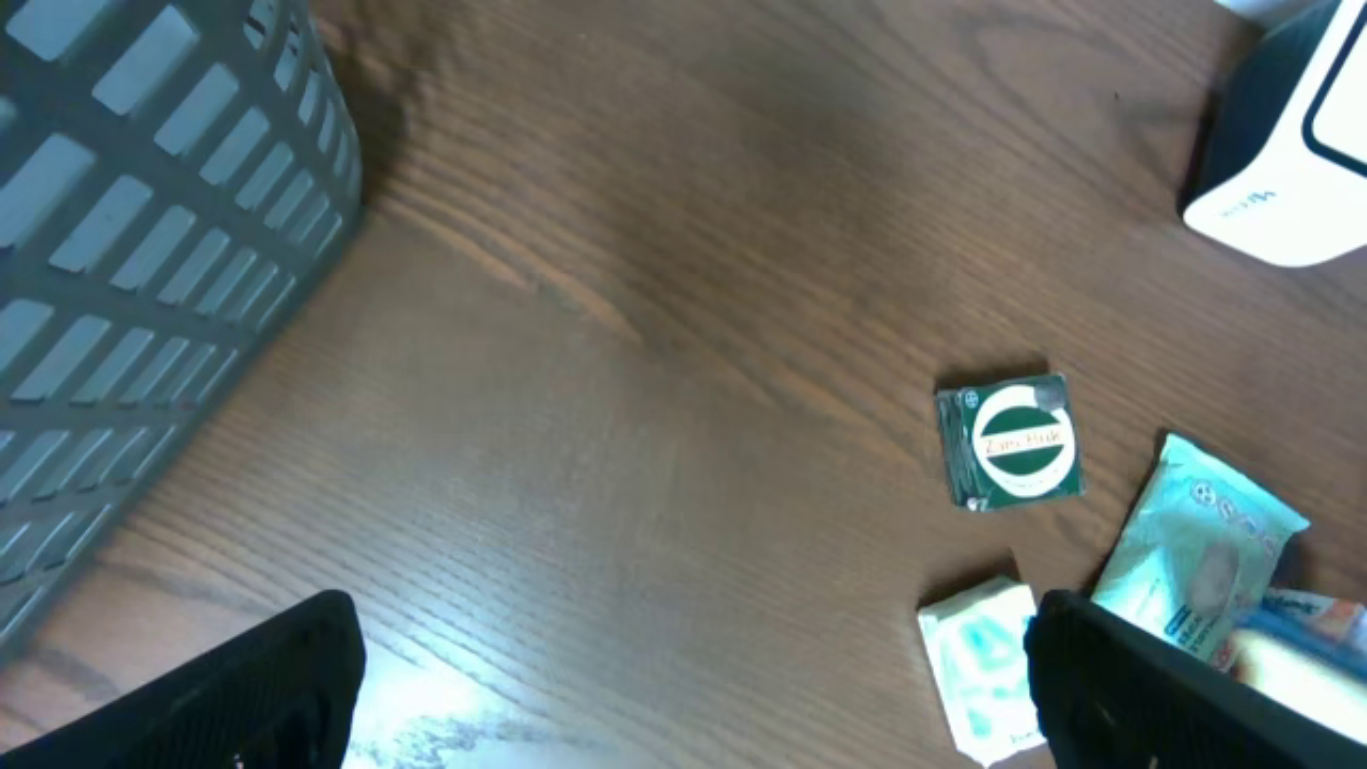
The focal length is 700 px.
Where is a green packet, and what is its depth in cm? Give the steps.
Pixel: (1013, 456)
Edge pixels: (944, 454), (1074, 432)
Size in pixels = √((1074 − 944)² + (454 − 432)²) = 132 px
Physical size ≈ 6.5 cm
Depth = focal length × physical size / size in pixels = 700 × 6.5 / 132 = 34.5 cm
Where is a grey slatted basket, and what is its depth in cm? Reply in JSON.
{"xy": [182, 146], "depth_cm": 18.2}
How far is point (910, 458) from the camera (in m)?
0.363
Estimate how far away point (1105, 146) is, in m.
0.402
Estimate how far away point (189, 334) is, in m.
0.246
